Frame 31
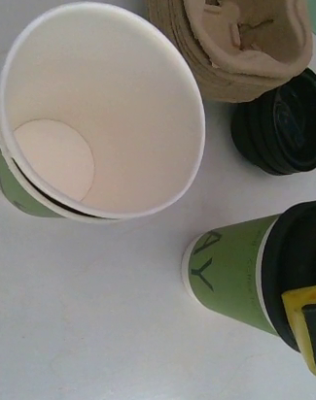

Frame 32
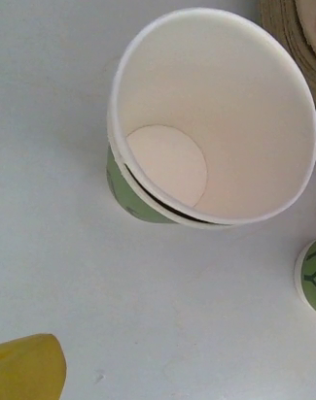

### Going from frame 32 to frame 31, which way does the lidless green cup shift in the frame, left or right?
Left

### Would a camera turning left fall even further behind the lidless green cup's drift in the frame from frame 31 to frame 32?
Yes

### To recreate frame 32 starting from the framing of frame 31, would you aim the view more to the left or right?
Left

